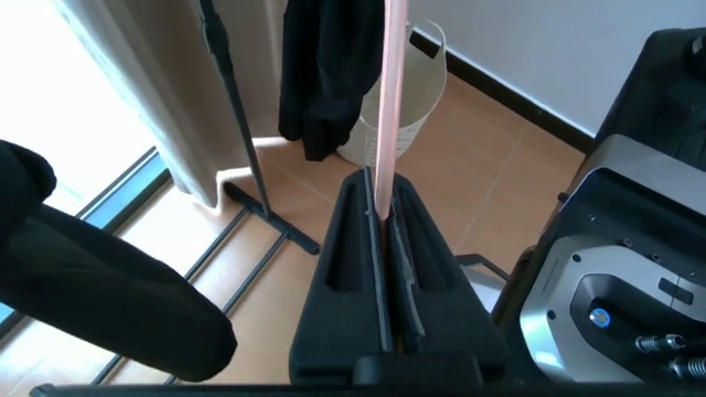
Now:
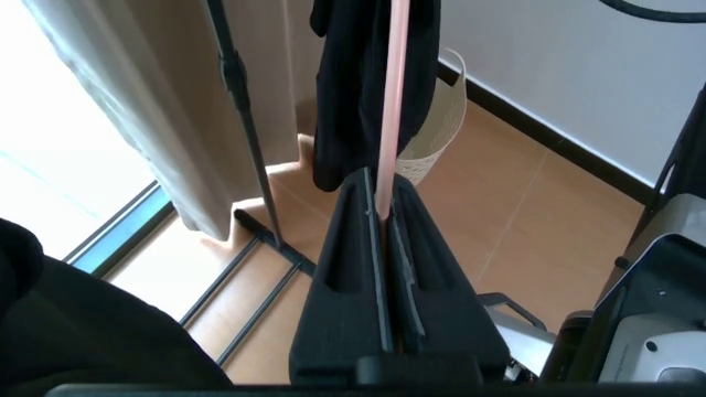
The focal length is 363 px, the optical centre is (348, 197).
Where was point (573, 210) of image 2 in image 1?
[550, 179]
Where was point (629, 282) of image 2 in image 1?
[565, 211]
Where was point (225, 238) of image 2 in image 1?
[214, 205]
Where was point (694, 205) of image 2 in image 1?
[621, 143]
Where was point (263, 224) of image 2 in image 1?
[250, 195]
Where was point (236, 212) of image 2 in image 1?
[225, 184]
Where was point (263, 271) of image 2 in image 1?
[253, 240]
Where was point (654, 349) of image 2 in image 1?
[578, 260]
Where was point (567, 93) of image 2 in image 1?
[546, 65]
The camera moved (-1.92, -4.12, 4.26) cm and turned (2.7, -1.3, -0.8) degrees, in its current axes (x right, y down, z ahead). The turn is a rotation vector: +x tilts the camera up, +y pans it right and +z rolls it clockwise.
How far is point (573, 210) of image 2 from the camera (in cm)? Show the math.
Match in image 1: (550, 179)
Lens distortion: small
Without the rotation = (550, 179) rotated by (-2.7, 1.3, 0.8) degrees = (561, 199)
Shift in x = 561 - 573 = -12 px
Pixels from centre = 561 - 348 = 213 px
Depth = (focal length * move right - pixels from centre * move ahead) / shift = (363 * (-1.92) - 213 * 4.26) / (-12) = (-696.96 - 907.38) / (-12) = -1604.34 / (-12) = 133.7 cm
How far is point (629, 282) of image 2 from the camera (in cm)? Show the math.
Match in image 1: (565, 211)
Lens distortion: small
Without the rotation = (565, 211) rotated by (-2.7, 1.3, 0.8) degrees = (577, 232)
Shift in x = 577 - 629 = -52 px
Pixels from centre = 577 - 348 = 229 px
Depth = (focal length * move right - pixels from centre * move ahead) / shift = (363 * (-1.92) - 229 * 4.26) / (-52) = (-696.96 - 975.54) / (-52) = -1672.5 / (-52) = 32.2 cm
